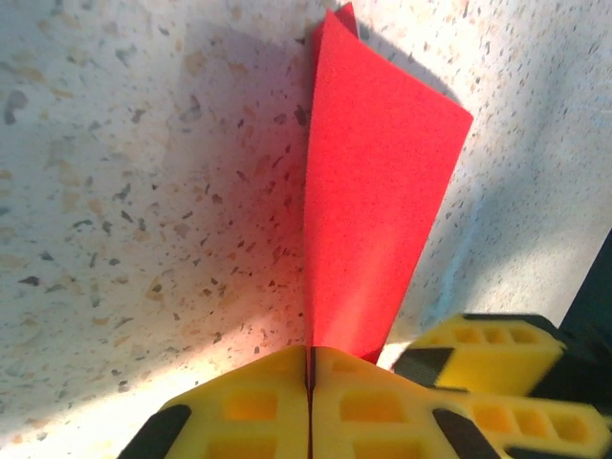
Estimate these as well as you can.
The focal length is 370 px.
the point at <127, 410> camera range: 8.9 centimeters
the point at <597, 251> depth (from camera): 49.8 centimeters
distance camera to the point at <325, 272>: 11.2 centimeters
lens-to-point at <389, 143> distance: 11.0 centimeters
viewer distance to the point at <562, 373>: 15.0 centimeters
